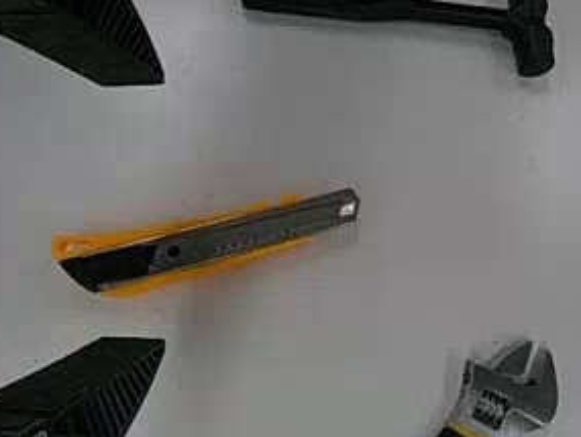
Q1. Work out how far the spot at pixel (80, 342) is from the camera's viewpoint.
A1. 225 mm

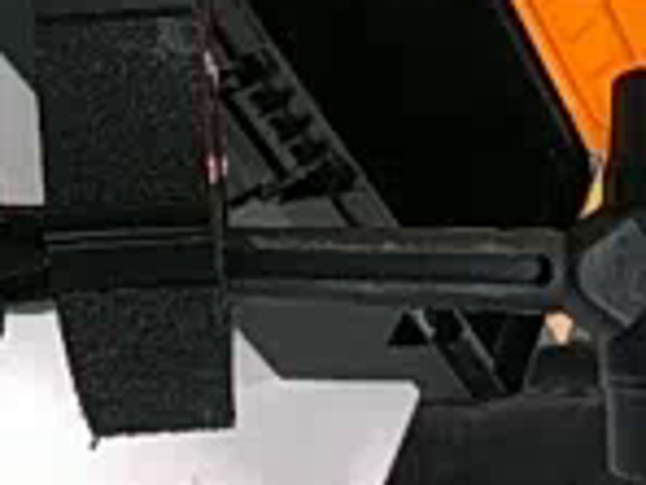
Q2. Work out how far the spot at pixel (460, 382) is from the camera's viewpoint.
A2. 440 mm

